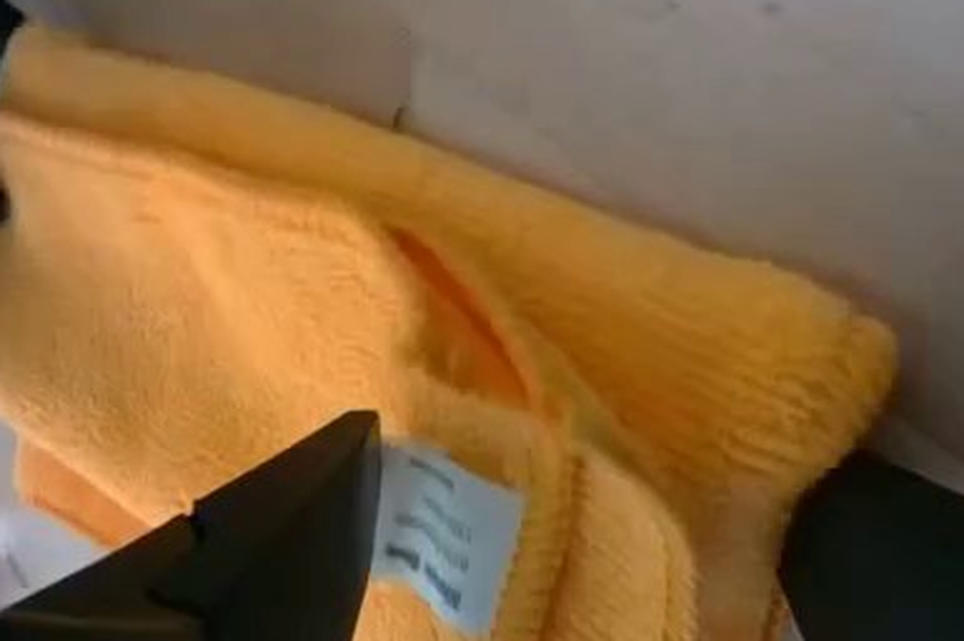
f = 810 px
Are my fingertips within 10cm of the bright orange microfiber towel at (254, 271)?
yes

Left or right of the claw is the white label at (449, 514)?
left

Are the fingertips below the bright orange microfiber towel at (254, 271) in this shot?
yes

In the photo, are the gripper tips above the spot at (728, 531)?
yes

